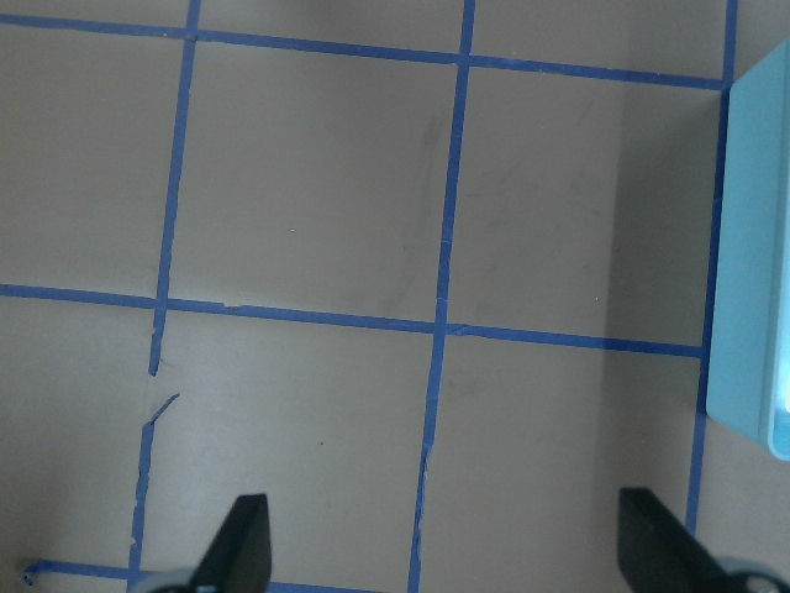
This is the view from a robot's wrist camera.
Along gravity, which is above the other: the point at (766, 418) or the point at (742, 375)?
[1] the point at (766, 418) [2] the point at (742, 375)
1
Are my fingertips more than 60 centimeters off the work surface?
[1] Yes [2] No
2
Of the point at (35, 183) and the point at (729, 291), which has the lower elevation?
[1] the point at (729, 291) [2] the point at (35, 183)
2
